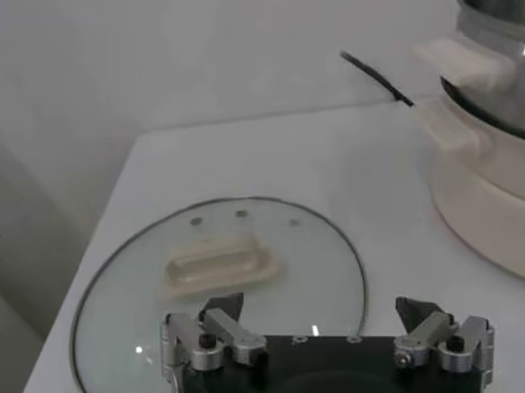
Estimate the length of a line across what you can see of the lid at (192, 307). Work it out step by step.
Physical size ≈ 27.9 cm
Endpoints: (73, 363), (345, 236)
Size in pixels = √((345 − 73)² + (363 − 236)²) = 300 px
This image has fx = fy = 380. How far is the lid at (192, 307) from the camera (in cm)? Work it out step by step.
Distance from the camera = focal length × physical size / size in pixels = 380 × 27.9 / 300 = 35.3 cm
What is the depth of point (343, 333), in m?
0.325
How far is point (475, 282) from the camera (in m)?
0.364
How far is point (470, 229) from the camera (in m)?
0.379
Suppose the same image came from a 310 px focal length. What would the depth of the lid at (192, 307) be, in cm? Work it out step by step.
Distance from the camera = focal length × physical size / size in pixels = 310 × 27.9 / 300 = 28.8 cm
